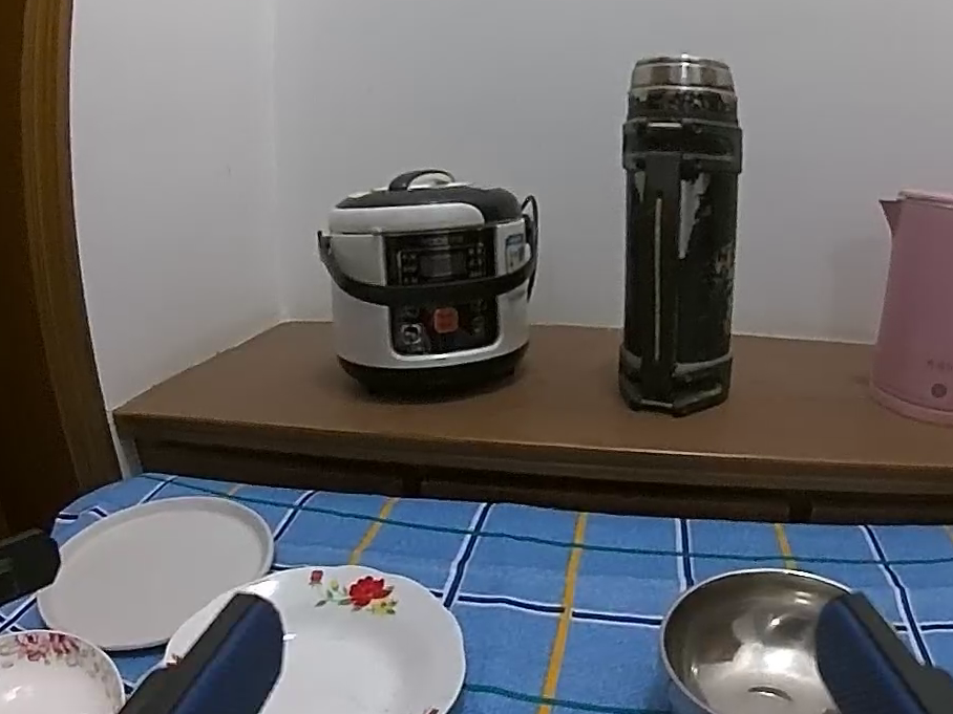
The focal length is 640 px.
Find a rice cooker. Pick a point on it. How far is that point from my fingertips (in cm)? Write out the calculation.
Where the fingertips would meet: at (555, 589), depth: about 12.9 cm
Rice cooker: at (427, 259), depth: about 56.1 cm
Ahead = object depth - fingertip depth = 56.1 - 12.9 = 43.2 cm
Right of the fingertips: about -11.1 cm
Down from the fingertips: about -17.4 cm
Distance = sqrt(ahead^2 + right^2 + down^2) = sqrt(43.2^2 + (-11.1)^2 + (-17.4)^2) = 47.9 cm
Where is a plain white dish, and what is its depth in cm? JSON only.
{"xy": [135, 571], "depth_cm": 40.2}
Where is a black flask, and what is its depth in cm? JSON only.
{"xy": [683, 108], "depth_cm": 49.7}
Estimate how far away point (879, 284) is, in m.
0.80
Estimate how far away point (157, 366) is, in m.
0.66
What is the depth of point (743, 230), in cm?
81.0
